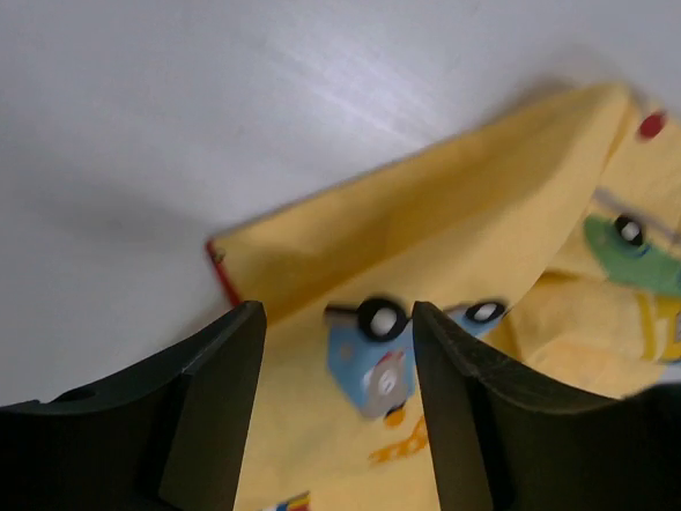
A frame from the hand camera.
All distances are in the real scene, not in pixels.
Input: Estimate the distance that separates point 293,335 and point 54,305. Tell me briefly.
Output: Roughly 0.082 meters.
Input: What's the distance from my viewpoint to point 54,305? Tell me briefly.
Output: I'd estimate 0.155 meters.
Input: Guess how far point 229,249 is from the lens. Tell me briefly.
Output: I'd say 0.170 meters.
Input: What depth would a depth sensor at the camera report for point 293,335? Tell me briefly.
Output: That's 0.159 meters.
